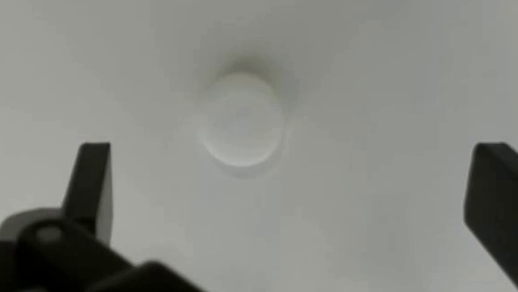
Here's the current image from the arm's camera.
**will need to grip the white cap, how wide is it
I need it in meters. Answer in a sentence.**
The white cap measures 0.028 metres across.

**For this image, determine the depth of the white cap. I need it in meters. Answer in a sentence.**
The white cap appears at a camera distance of 0.213 metres.

